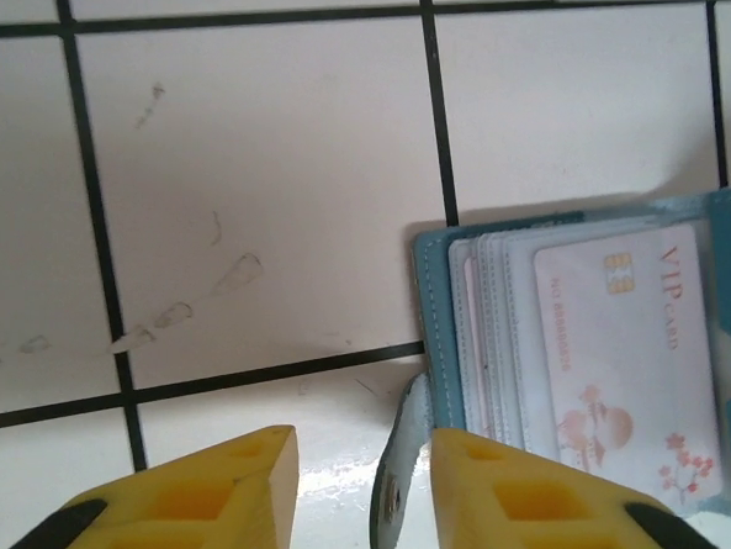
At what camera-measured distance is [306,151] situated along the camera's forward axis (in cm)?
14.0

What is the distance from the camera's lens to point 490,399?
14.3 cm

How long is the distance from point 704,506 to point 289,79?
185mm

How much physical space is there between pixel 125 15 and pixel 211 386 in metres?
0.104

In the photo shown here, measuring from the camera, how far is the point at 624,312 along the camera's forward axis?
151 millimetres

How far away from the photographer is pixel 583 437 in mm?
147

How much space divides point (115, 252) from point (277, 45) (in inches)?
2.89

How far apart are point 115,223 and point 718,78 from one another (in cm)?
19.8

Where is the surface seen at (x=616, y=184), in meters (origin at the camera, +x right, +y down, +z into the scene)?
(0.082, -0.030, 0.160)

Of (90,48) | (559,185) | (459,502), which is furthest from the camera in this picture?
(559,185)

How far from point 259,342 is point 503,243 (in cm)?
7.6

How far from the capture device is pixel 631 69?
0.159 metres

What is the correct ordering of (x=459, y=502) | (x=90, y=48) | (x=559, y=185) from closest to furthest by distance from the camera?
(x=459, y=502) → (x=90, y=48) → (x=559, y=185)

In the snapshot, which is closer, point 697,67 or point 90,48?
point 90,48

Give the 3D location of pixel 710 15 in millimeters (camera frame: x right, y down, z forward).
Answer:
(116, -87, 164)

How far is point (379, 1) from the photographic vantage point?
0.466 feet

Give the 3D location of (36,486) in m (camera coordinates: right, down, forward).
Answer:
(-0.089, 0.058, 0.130)

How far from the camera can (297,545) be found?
5.70 inches

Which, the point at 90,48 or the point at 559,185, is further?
the point at 559,185

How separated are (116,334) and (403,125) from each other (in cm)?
10.1

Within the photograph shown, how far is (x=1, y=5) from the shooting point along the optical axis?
12.3 centimetres

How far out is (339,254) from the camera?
14.3 centimetres
